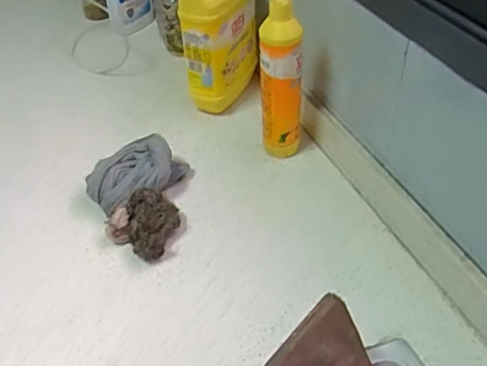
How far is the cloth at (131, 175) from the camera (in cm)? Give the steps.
Opposite edges: (90, 199), (171, 150)
Physical size ≈ 13.0 cm
Apparent size = √((171 - 90)² + (199 - 150)²) = 95 px
Focal length ≈ 540 px
Depth = focal length × physical size / apparent size = 540 × 13.0 / 95 = 73.9 cm
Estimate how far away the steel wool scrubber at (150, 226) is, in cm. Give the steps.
Opposite edges: (151, 189), (151, 263)
Physical size ≈ 9.2 cm
Apparent size = 263 - 189 = 74 px
Depth = focal length × physical size / apparent size = 540 × 9.2 / 74 = 67.1 cm
